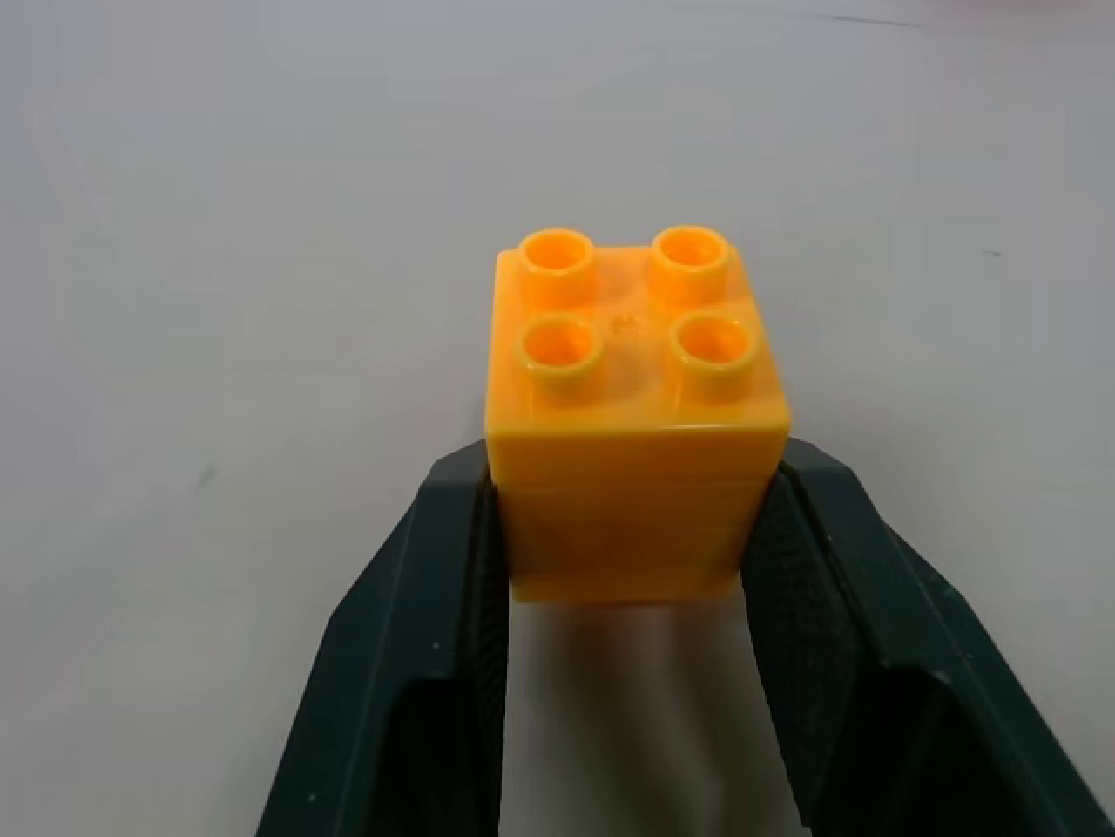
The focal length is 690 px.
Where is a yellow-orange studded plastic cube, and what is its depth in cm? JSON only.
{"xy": [636, 422], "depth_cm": 7.2}
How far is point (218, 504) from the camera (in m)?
0.110
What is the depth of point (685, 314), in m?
0.076
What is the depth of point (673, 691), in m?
0.090
